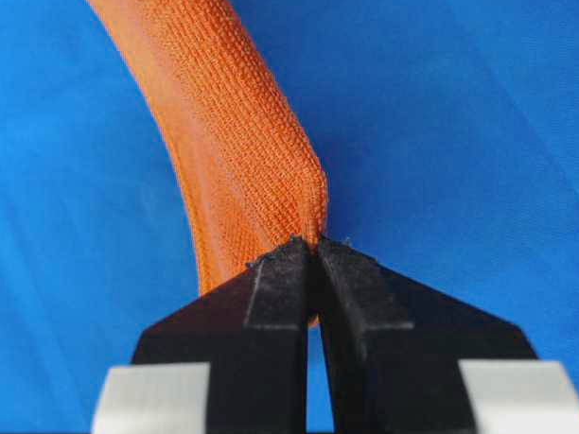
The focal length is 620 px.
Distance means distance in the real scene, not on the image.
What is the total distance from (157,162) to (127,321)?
0.244 feet

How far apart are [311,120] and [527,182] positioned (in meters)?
0.103

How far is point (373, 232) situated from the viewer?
28.2cm

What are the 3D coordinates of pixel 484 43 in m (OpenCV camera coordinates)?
(0.093, -0.083, 0.294)

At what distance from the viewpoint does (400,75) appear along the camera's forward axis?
0.961ft

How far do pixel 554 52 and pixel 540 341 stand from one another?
0.135 meters

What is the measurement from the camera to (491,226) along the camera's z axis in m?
0.278

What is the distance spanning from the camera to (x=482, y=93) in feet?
0.949

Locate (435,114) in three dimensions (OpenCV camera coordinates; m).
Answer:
(0.068, -0.048, 0.288)

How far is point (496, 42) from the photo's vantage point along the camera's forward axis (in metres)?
0.294

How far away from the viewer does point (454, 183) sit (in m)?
0.282

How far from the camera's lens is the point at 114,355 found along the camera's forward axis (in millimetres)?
274

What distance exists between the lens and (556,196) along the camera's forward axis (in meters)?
0.279

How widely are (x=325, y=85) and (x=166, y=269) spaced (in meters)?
0.115

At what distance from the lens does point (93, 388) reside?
272 mm

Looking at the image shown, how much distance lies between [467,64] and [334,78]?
0.207 ft

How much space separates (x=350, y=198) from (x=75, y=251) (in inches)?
5.14

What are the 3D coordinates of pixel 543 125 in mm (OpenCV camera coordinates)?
(117, -42, 285)
